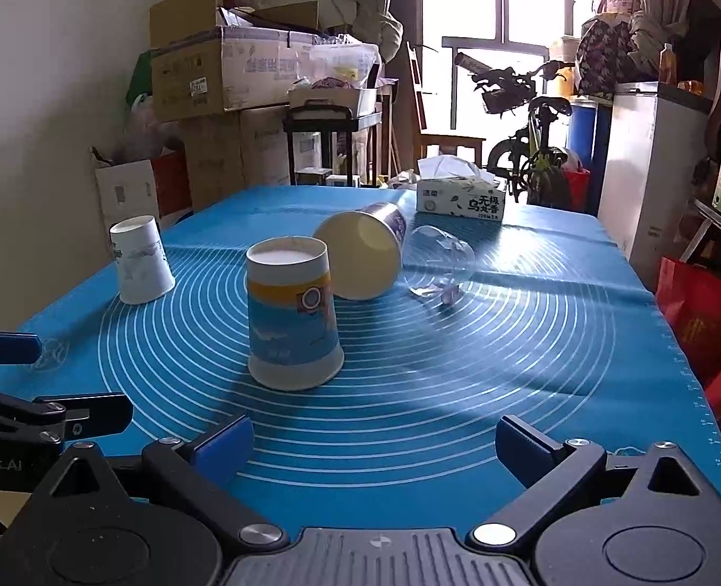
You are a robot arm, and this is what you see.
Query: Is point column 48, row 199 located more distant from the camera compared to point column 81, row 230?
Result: No
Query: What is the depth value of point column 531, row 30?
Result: Around 92.4 inches
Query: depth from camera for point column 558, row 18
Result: Around 86.9 inches
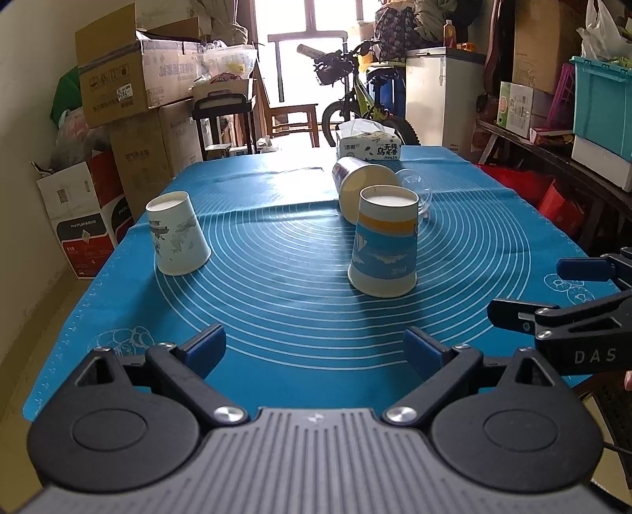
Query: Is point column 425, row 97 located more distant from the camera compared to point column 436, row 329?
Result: Yes
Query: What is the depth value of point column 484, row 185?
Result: Around 19.0 inches
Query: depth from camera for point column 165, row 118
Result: Around 30.6 inches
